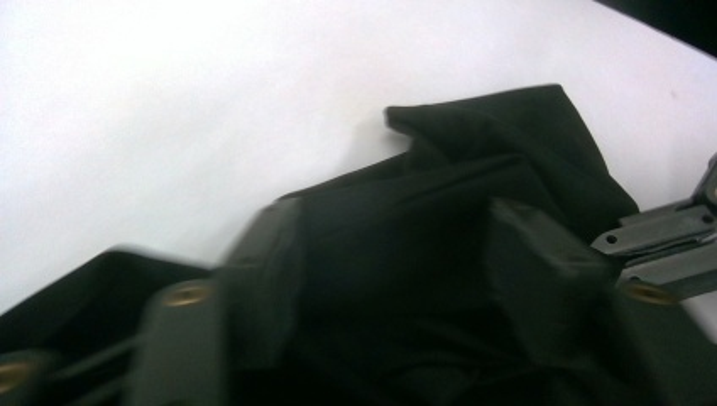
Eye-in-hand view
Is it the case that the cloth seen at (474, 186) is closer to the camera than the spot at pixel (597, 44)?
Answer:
Yep
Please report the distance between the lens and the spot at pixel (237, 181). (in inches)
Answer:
Approx. 6.4 inches
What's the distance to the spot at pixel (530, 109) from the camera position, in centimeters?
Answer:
Approx. 20.3 centimeters
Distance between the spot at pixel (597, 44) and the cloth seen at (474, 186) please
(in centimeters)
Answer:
Approx. 21.1 centimeters
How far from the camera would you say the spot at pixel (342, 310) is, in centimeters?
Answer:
Approx. 14.6 centimeters
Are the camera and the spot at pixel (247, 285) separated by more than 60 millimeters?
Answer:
Yep
